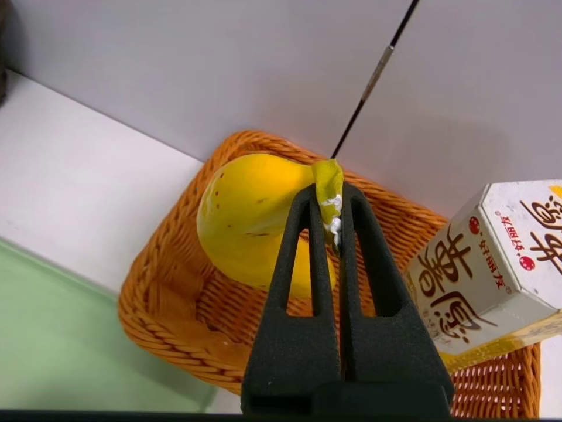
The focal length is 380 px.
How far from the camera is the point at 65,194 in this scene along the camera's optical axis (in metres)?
0.360

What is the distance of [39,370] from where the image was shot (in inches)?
11.04

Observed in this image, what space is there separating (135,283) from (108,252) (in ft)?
0.365

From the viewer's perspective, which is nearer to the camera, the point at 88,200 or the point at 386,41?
the point at 386,41

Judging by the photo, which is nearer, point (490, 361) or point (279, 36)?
point (279, 36)

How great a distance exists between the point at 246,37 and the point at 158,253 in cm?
16.4

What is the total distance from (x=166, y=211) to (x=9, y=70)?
0.247 meters

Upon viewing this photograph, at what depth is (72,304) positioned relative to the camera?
308 mm

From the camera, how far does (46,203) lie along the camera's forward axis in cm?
35.1

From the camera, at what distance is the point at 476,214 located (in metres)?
0.156

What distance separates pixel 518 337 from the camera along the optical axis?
16.5 cm

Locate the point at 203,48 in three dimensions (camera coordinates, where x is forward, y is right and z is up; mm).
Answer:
(297, -60, 126)

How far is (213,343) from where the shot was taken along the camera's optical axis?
27.6 cm

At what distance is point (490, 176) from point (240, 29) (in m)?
0.212

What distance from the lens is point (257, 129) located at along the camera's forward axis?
1.122 ft

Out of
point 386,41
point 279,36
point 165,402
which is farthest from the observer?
point 165,402

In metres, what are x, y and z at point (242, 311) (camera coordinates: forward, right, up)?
(0.328, -0.033, -0.087)

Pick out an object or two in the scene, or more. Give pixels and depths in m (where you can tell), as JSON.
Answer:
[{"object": "yellow banana", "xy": [249, 220]}, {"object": "white-and-yellow snack box", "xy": [524, 263], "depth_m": 0.141}]
